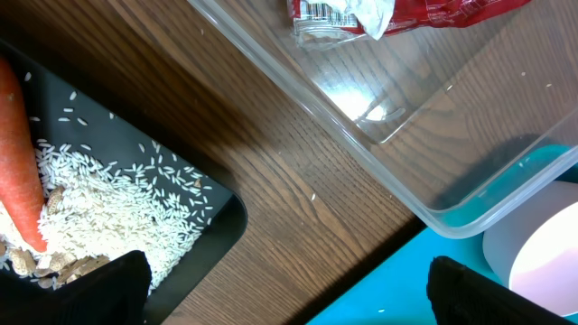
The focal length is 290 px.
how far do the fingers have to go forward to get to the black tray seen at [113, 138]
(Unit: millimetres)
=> 106
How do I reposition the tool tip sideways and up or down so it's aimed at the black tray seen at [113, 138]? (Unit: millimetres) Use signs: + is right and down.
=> (-115, -4)
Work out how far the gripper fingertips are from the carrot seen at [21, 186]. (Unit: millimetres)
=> 183
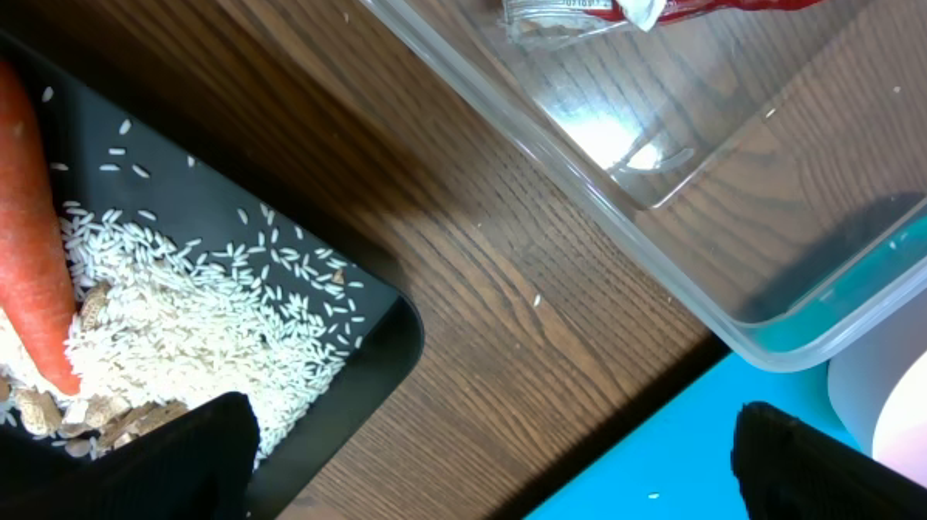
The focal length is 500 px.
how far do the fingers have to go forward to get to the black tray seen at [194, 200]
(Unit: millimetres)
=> 106
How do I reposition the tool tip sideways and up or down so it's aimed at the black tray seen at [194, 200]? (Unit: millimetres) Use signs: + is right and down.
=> (-115, -4)
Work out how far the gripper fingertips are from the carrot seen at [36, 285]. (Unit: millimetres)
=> 183
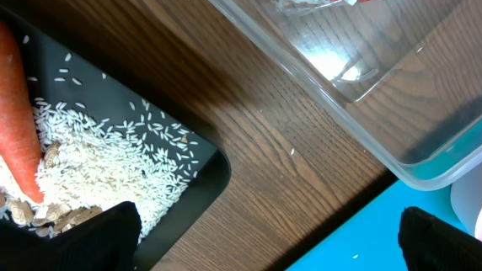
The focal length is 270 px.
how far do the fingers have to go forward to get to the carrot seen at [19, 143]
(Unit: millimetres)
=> 81
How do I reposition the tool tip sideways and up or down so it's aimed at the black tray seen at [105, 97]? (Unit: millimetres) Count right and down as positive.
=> (-115, -4)
